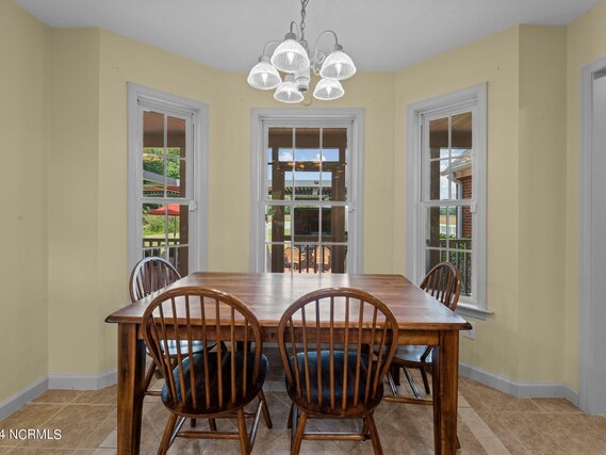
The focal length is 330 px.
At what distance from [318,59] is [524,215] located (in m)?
1.78

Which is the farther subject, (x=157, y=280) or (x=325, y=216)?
(x=325, y=216)

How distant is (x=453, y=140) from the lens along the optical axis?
277cm

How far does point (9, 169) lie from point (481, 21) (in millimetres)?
3328

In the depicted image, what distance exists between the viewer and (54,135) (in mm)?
2416

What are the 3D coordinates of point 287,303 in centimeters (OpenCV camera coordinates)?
(-8, 38, 165)

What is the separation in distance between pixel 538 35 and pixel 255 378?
2897mm

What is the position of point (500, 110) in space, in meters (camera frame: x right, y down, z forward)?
(1.46, -0.87, 2.40)

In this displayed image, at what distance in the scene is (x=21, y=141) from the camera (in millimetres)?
2200

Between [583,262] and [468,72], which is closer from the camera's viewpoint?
[583,262]

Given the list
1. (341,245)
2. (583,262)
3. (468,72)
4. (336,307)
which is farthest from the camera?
(341,245)

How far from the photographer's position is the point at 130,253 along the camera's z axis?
101 inches

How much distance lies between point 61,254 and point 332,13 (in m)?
2.59

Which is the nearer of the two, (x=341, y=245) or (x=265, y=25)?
(x=265, y=25)

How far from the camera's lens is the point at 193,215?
9.66 feet

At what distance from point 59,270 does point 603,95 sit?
12.8 feet

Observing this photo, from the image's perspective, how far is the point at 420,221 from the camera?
291 centimetres

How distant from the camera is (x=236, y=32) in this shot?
245cm

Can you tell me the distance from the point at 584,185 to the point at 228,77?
288 cm

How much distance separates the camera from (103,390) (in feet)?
7.82

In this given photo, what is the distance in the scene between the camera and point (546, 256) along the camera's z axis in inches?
90.5

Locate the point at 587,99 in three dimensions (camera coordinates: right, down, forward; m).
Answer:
(1.86, -0.84, 2.11)

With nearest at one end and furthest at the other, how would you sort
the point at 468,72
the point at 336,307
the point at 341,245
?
the point at 336,307, the point at 468,72, the point at 341,245
